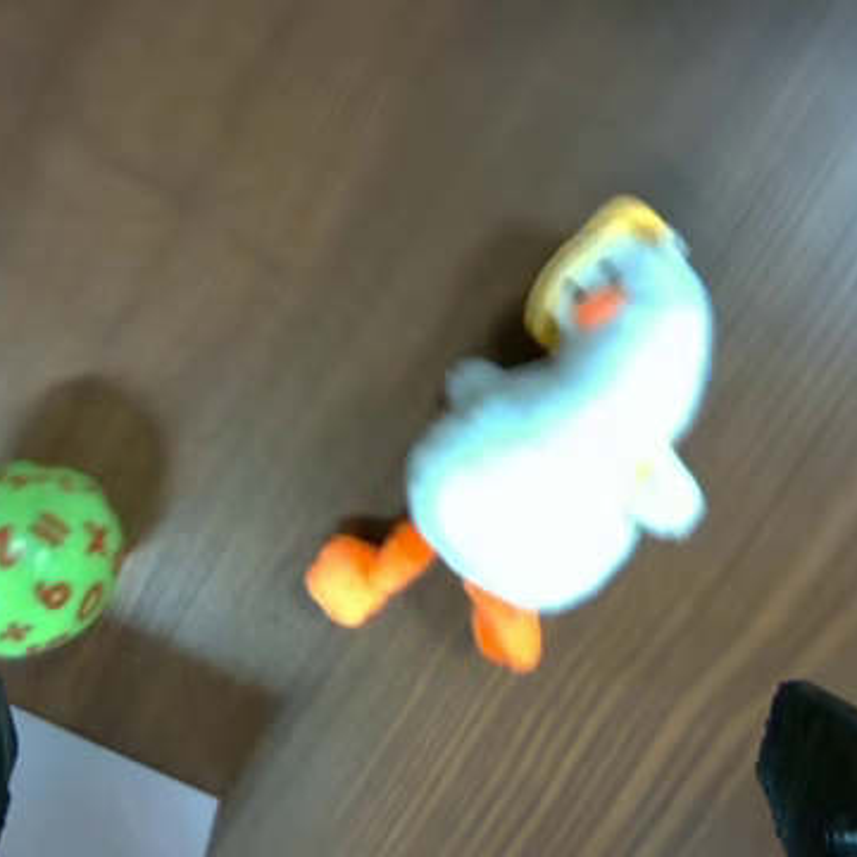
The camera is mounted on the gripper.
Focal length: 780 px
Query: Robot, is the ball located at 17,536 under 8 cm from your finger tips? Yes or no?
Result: no
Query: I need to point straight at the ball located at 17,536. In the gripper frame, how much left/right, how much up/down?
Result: left: 12.0 cm, down: 6.0 cm
